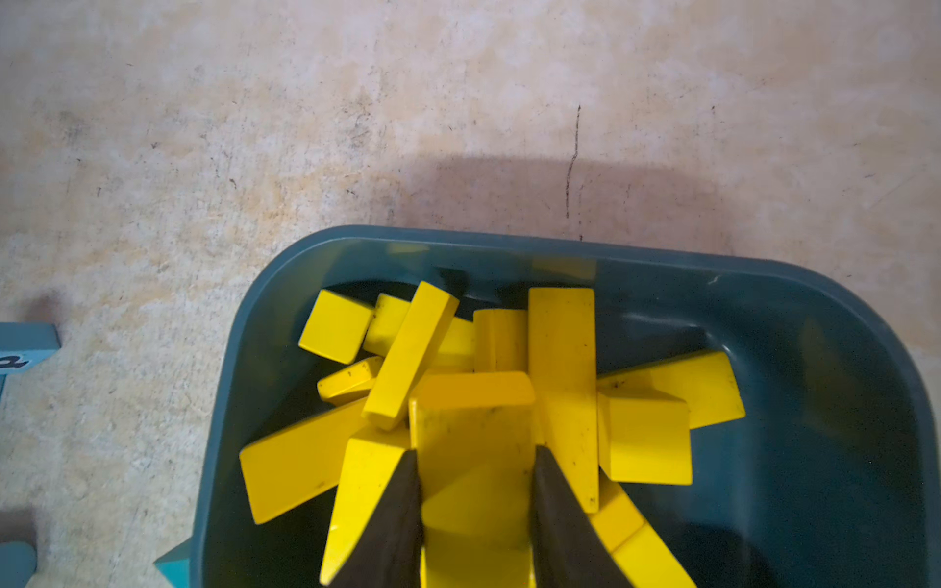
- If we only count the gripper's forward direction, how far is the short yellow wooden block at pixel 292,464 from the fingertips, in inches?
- Estimated 1.2 inches.
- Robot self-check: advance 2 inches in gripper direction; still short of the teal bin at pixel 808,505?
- no
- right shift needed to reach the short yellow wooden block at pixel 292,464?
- no
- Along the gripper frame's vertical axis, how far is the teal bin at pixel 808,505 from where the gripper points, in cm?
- For the arm to point straight at the teal bin at pixel 808,505, its up/down shift in the gripper's frame is 4.6 centimetres down.
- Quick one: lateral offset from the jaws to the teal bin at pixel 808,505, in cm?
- I'd say 13.6 centimetres right.
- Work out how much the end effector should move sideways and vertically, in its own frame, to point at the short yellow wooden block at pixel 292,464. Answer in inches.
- It's 3.1 inches left and 1.5 inches down in the gripper's frame.
